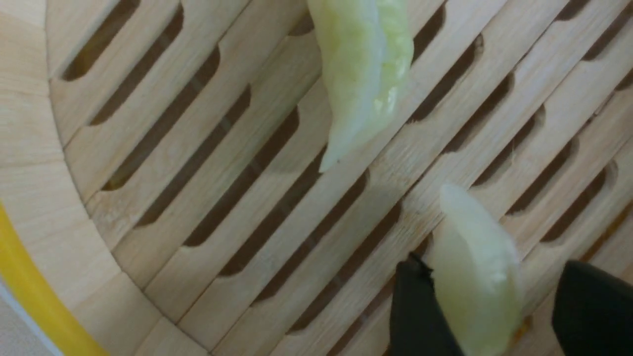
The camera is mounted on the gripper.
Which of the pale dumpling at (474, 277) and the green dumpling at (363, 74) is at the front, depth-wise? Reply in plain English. Comparing how far the pale dumpling at (474, 277) and the green dumpling at (363, 74) are from the camera, the nearer is the green dumpling.
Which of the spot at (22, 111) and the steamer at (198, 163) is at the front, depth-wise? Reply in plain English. Comparing how far the spot at (22, 111) and the steamer at (198, 163) are from the camera, the nearer is the spot at (22, 111).
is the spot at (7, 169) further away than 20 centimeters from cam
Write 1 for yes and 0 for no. 0
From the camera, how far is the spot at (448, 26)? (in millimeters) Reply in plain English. The camera is separated from the spot at (448, 26) by 133 millimeters.
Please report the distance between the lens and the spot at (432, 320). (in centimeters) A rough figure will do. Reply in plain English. The estimated depth of the spot at (432, 320) from the camera is 8 centimeters.
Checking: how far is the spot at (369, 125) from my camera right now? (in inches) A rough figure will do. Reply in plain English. The spot at (369, 125) appears at a camera distance of 5 inches.
